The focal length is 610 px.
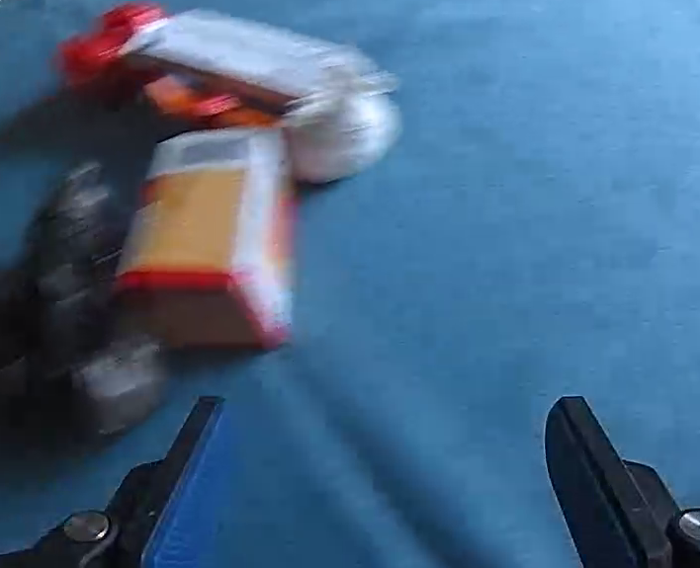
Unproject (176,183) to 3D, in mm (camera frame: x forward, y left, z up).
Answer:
(237, 71, 40)

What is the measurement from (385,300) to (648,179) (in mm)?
150

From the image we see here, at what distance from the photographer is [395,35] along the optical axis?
362mm

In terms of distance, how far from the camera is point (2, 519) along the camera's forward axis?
0.688ft

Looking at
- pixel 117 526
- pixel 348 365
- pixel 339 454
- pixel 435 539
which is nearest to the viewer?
pixel 117 526

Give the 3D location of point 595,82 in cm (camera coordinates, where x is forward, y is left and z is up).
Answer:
(32.1, -14.4, 11.8)

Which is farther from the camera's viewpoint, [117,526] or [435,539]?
[435,539]

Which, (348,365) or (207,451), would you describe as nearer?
(207,451)

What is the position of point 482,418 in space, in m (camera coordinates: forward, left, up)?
(0.220, -0.049, -0.051)

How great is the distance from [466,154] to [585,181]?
0.062 meters

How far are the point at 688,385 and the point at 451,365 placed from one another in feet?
0.323

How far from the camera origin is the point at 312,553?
198 mm

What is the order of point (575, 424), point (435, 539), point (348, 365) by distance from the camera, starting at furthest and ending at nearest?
1. point (348, 365)
2. point (435, 539)
3. point (575, 424)

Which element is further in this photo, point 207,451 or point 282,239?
point 282,239

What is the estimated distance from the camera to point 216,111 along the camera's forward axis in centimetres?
29.7

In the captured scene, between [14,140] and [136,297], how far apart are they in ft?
0.709

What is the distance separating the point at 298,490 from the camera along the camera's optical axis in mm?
212

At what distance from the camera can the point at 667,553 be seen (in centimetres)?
6.9

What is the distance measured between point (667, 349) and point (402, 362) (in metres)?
0.111

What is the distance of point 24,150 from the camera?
0.337 meters

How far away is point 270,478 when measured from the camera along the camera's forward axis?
215 mm

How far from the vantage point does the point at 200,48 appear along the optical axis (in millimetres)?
306

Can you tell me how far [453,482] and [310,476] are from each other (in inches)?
2.02
